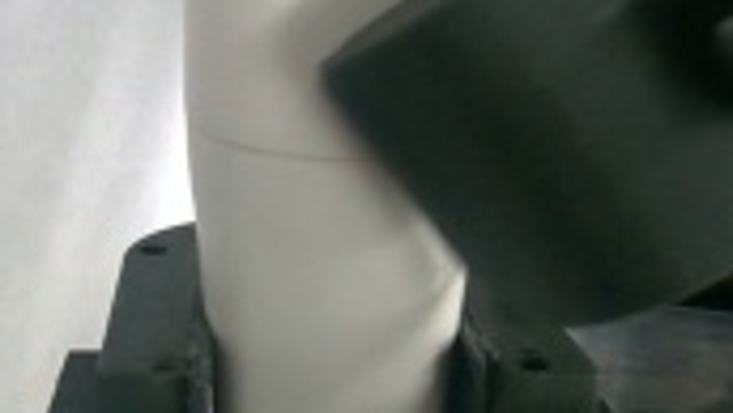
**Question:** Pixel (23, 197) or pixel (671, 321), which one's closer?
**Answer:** The closer one is pixel (23, 197).

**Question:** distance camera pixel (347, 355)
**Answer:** 7.5 cm.

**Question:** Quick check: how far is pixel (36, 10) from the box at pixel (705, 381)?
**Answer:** Best guess: 16.5 cm.

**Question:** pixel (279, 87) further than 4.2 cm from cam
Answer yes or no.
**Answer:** Yes.

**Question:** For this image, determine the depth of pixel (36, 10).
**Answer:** About 12.5 cm from the camera.

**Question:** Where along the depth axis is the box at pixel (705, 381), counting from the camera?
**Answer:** 21.7 cm.

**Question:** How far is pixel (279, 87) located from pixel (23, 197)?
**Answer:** approx 7.3 cm

